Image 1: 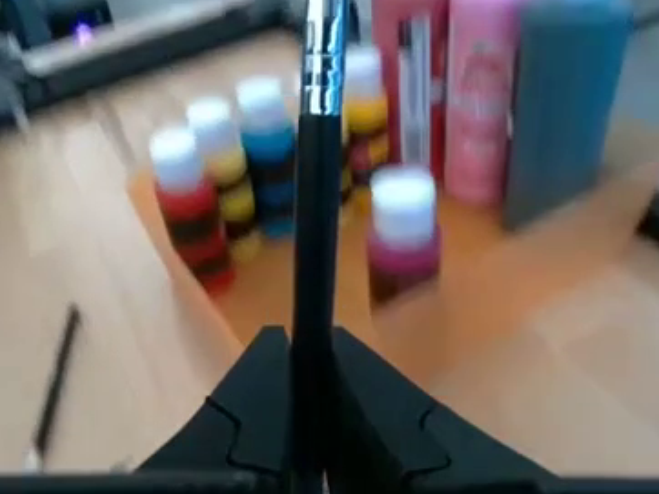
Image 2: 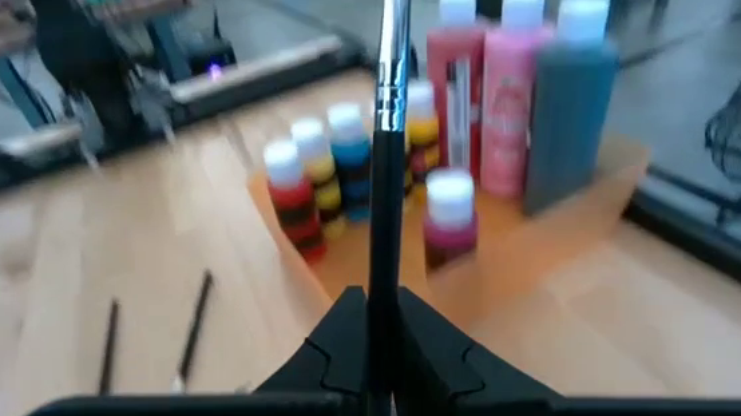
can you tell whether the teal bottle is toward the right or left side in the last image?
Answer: Right.
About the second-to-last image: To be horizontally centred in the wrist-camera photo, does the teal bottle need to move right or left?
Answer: Left.
